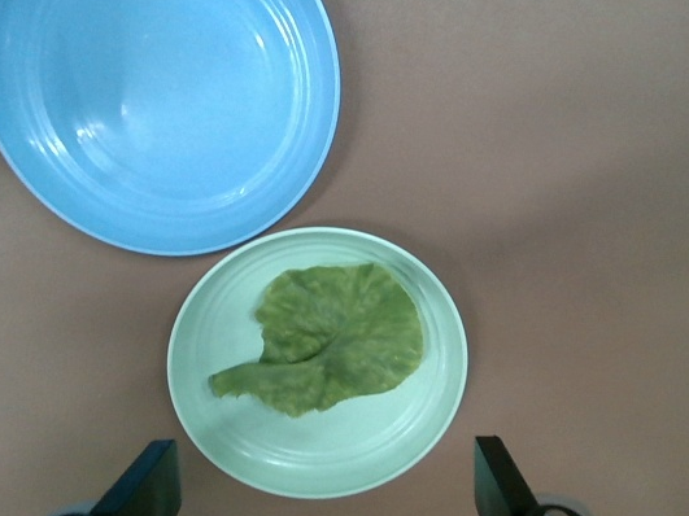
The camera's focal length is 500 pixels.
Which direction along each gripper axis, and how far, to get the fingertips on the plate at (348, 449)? I'd say 3mm to the right, 99mm down and 192mm forward.
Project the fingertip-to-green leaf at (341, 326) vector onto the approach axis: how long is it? Estimated 175mm.
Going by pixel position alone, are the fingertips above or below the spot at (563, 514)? In the picture, the fingertips are above the spot at (563, 514).
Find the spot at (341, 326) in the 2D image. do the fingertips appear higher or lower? In the 2D image, the fingertips appear lower than the spot at (341, 326).
